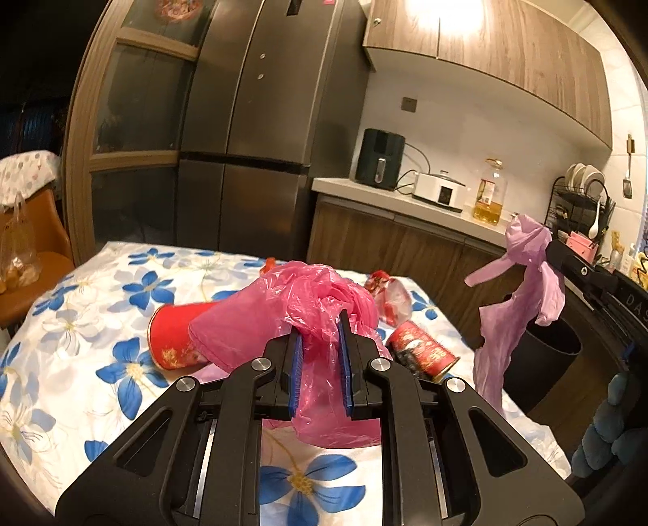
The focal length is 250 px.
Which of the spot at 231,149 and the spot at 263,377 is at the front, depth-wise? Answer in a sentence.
In this photo, of the spot at 231,149 and the spot at 263,377, the one closer to the camera is the spot at 263,377.
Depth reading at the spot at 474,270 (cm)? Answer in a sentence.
The spot at 474,270 appears at a camera distance of 83.4 centimetres.
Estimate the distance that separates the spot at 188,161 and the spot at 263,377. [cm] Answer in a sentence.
Taking depth into account, the spot at 188,161 and the spot at 263,377 are 123.0 centimetres apart.
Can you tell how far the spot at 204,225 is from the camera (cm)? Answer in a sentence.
The camera sees the spot at 204,225 at a depth of 106.0 centimetres.
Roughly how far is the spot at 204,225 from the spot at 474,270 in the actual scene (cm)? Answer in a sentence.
Going straight from the spot at 204,225 to the spot at 474,270 covers 118.2 centimetres.
